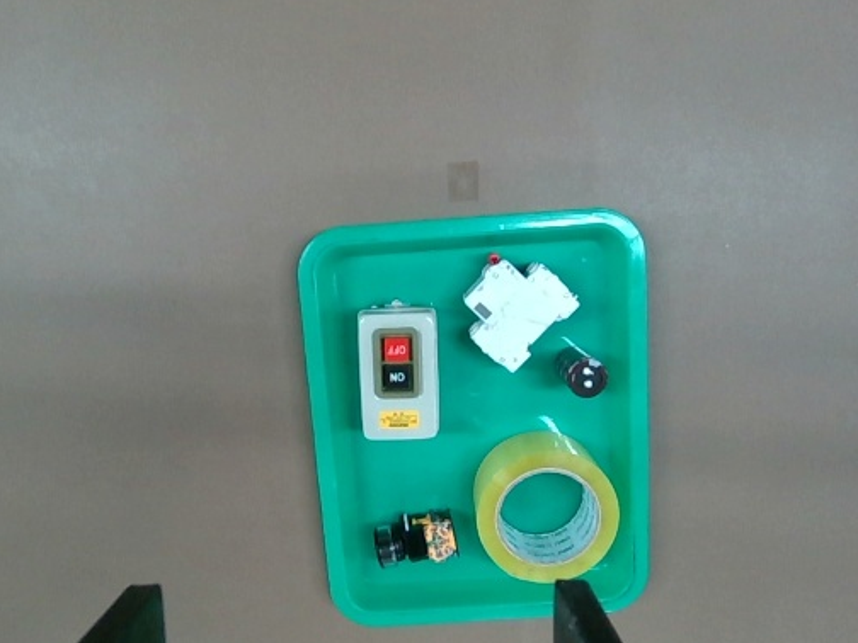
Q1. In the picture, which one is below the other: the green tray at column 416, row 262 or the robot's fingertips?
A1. the robot's fingertips

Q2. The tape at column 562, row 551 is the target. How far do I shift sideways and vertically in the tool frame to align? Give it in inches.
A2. 5.4 inches to the right / 5.3 inches down

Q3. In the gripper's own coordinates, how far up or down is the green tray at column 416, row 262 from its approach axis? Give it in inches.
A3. 3.8 inches up

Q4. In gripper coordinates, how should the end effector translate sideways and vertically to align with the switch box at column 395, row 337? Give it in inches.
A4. 0.2 inches to the right / 1.6 inches up

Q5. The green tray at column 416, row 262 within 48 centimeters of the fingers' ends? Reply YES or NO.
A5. YES

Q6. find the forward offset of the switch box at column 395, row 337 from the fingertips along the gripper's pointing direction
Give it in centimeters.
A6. about 32.4 centimeters

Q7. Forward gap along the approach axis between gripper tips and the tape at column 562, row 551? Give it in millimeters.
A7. about 355 millimeters

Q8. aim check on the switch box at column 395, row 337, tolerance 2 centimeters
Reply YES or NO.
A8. NO

